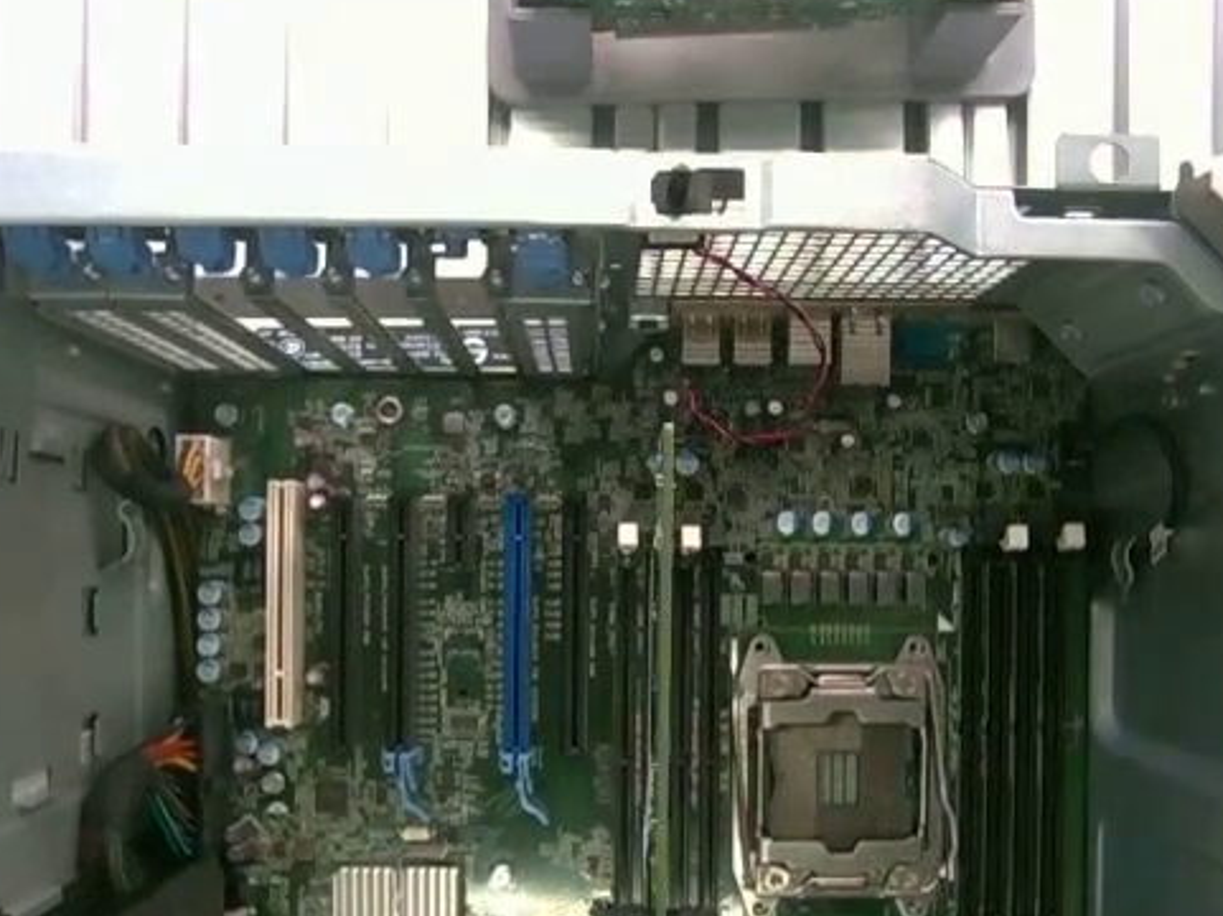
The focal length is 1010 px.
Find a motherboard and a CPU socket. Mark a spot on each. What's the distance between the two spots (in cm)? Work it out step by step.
Motherboard: pixel (563, 647), depth ≈ 35.8 cm
CPU socket: pixel (845, 812), depth ≈ 36.0 cm
Offset across the image ≈ 11.8 cm
Depth offset = 36.0 − 35.8 = 0.2 cm
Total distance = √(offset across the image² + depth offset²) = √(11.8² + 0.2²) = 11.8 cm
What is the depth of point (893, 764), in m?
0.361
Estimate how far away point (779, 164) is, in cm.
21.2
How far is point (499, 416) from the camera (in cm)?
36.0
